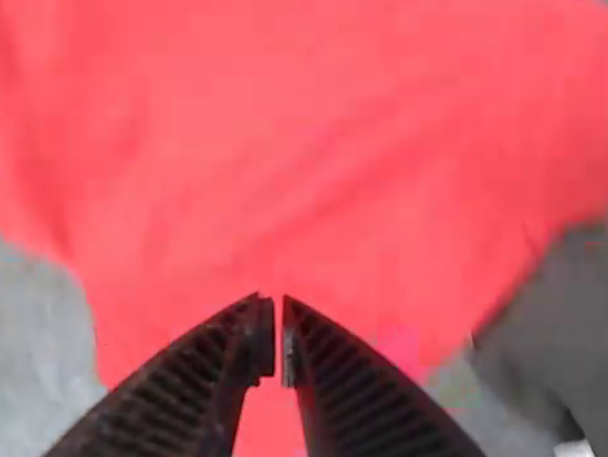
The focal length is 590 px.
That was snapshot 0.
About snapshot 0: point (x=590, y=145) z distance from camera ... 20.5 centimeters
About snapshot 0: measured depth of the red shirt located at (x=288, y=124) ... 21.0 centimeters
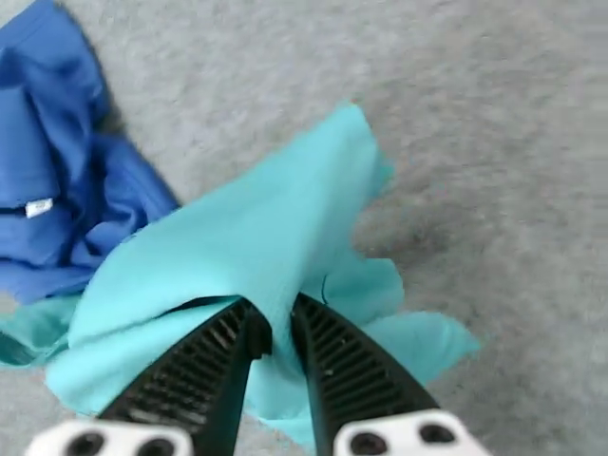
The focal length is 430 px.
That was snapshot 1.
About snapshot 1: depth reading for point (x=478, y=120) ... 29.3 centimeters
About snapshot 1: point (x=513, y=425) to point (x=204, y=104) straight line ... 29.9 centimeters
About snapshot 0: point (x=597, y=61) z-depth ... 20.2 centimeters
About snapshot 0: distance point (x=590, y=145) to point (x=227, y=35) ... 13.1 centimeters
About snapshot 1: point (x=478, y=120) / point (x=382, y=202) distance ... 8.5 centimeters
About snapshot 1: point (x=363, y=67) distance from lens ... 30.4 centimeters
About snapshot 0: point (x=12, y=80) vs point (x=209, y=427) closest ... point (x=209, y=427)
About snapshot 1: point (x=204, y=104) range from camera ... 31.3 centimeters
